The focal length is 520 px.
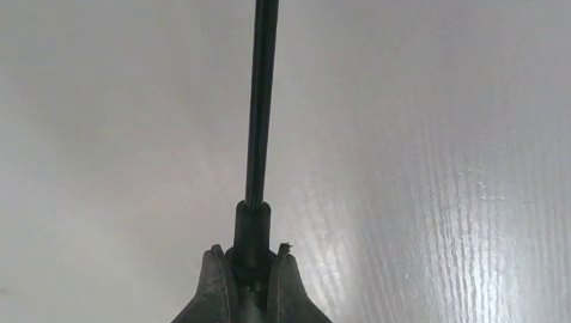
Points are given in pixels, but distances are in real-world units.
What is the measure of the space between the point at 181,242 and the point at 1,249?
85 mm

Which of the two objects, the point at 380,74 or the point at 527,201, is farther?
the point at 527,201

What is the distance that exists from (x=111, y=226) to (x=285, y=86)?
10.0cm

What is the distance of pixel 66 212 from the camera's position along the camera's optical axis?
0.213m

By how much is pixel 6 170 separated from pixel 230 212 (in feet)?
0.299

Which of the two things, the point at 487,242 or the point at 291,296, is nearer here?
the point at 291,296

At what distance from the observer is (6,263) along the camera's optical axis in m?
0.233

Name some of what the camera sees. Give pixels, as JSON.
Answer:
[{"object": "thin black shaft", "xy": [262, 68]}]

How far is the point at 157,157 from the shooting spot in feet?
0.643

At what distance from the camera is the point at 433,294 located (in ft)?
0.777

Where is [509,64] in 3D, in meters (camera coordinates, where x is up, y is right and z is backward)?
(0.031, 0.072, -0.172)

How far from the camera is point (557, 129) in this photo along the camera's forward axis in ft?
0.610

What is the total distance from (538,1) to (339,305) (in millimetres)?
151

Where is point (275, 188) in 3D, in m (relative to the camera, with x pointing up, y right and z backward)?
(-0.011, -0.004, -0.203)

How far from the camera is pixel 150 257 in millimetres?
228

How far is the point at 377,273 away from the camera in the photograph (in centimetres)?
22.9

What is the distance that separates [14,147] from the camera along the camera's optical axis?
0.195 m

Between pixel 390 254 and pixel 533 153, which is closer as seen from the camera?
pixel 533 153
